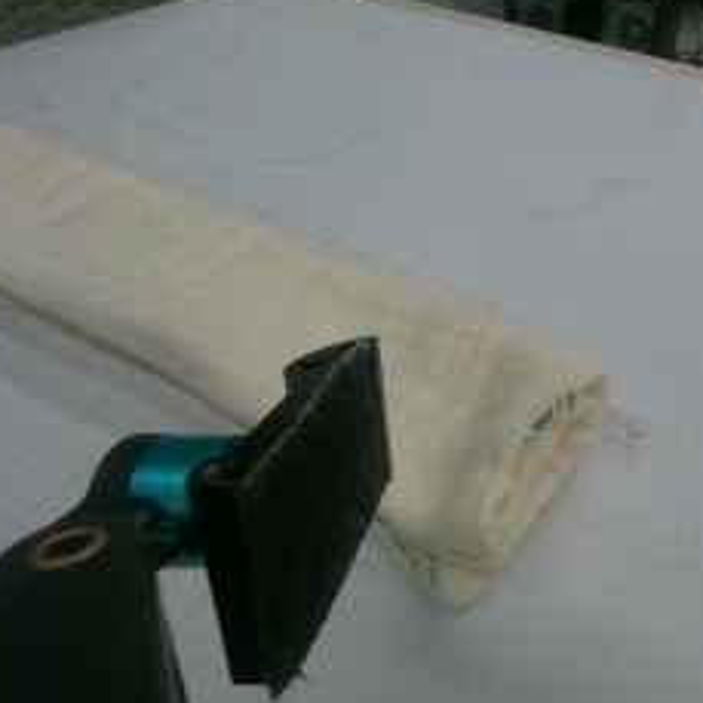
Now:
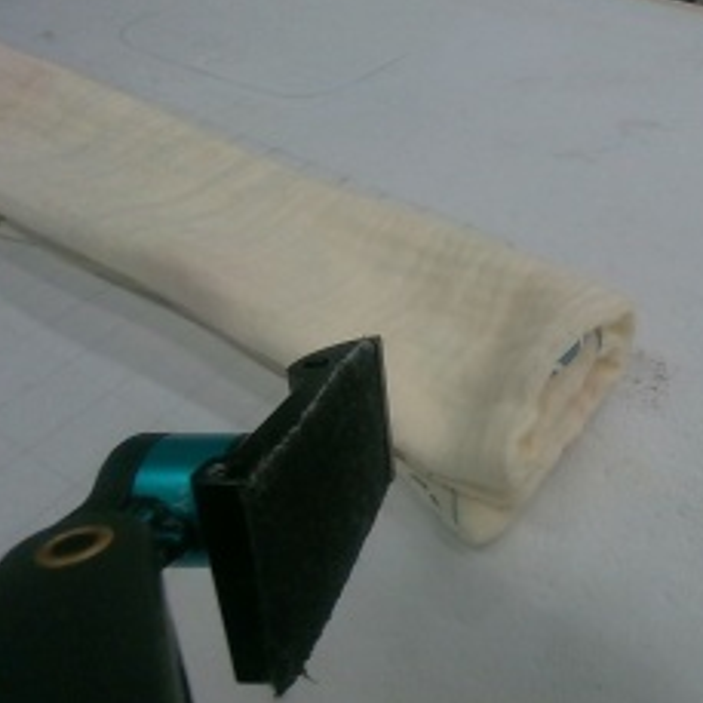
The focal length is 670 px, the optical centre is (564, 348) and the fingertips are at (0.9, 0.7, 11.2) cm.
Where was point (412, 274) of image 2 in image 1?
[394, 340]
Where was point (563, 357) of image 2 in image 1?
[535, 424]
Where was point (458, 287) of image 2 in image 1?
[438, 352]
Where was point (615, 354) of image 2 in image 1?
[588, 416]
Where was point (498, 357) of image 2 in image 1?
[476, 423]
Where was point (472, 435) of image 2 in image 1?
[451, 501]
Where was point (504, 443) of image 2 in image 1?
[481, 509]
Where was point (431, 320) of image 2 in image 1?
[413, 386]
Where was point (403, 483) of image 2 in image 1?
[384, 546]
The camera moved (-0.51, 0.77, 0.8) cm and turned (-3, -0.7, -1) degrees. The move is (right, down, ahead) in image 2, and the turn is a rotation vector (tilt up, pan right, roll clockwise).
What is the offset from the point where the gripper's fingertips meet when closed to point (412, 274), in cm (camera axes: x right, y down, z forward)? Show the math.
Match in image 1: (394, 340)
Lens distortion: small
Corrected for the turn = (394, 340) rotated by (3, 0.7, 1) degrees = (403, 302)
Shift in y = 302 - 274 = 28 px
Pixels from centre = 302 - 348 = -46 px
Depth = (focal length * move down - pixels from centre * move ahead) / shift = (670 * 0.77 - (-46) * 0.8) / 28 = (515.9 - (-36.8)) / 28 = 552.7 / 28 = 19.7 cm
Right of the camera = (x - centre x) * depth / focal length = (412 - 564) * 19.7 / 670 = -4.5 cm
Down from the camera = (y - centre y) * depth / focal length = (274 - 348) * 19.7 / 670 = -2.2 cm
From the fingertips = (right, down, depth) - fingertips = (-4.5, -2.2, 19.7) - (0.9, 0.7, 11.2) = (-5.4, -2.9, 8.5) cm
Between the fingers? no
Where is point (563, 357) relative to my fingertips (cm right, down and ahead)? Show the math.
Match in image 1: (535, 424)
Lens distortion: small
Corrected for the turn = (535, 424) rotated by (3, 0.7, 1) degrees = (542, 388)
Shift in y = 388 - 357 = 31 px
Pixels from centre = 388 - 348 = 40 px
Depth = (focal length * move down - pixels from centre * move ahead) / shift = (670 * 0.77 - 40 * 0.8) / 31 = (515.9 - 32) / 31 = 483.9 / 31 = 15.6 cm
Right of the camera = (x - centre x) * depth / focal length = (563 - 564) * 15.6 / 670 = 0.0 cm
Down from the camera = (y - centre y) * depth / focal length = (357 - 348) * 15.6 / 670 = 0.2 cm
From the fingertips = (right, down, depth) - fingertips = (0.0, 0.2, 15.6) - (0.9, 0.7, 11.2) = (-0.9, -0.5, 4.4) cm
Between the fingers? no
